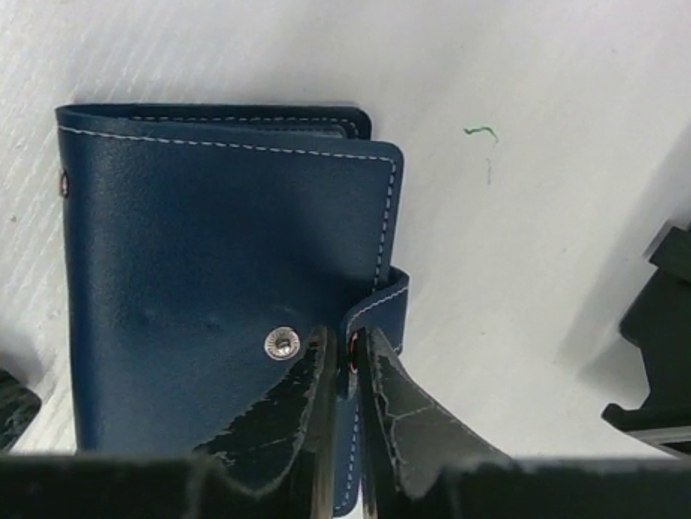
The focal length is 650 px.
Question: 80 mm: is point (110, 269) farther than that from the camera? Reply YES or NO.
Answer: YES.

Question: What distance is point (309, 263) from the camera at? I need it in mm. Just the number.
Answer: 154

Question: For the log: distance between point (83, 29) and point (619, 315)? I need it in mm. Just the number.
Answer: 184

Question: how far is point (351, 315) from point (499, 425) in real life
I need it in mm. Just the number.
Answer: 92

Question: Pick the nearer of point (499, 425) and point (84, 380).
Answer: point (84, 380)

Question: Depth reading at point (351, 315)? I need it in mm. Just the number.
Answer: 157

Question: How far into the scene is point (83, 29), counting from the camera? I need it in mm. Just the number.
Answer: 141

Question: What's the distance to point (619, 315) from the camera position? I need it in mm. Just the number.
Answer: 220

